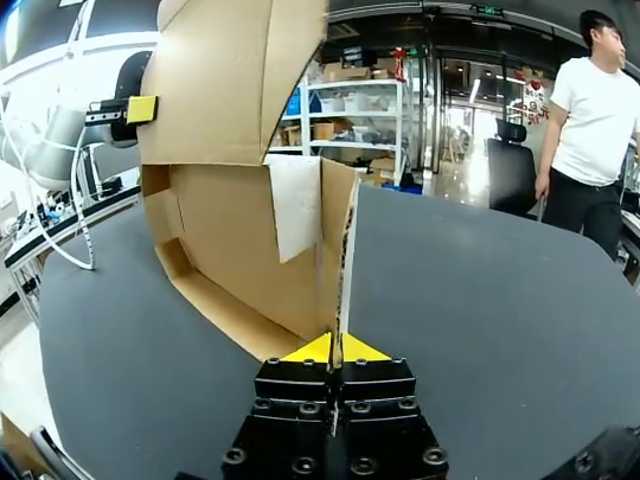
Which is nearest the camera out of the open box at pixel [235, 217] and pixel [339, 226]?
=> pixel [339, 226]
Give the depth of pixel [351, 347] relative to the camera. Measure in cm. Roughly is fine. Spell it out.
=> ten centimetres
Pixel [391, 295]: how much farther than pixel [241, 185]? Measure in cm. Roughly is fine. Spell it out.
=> six centimetres
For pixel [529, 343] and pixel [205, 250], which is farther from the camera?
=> pixel [205, 250]
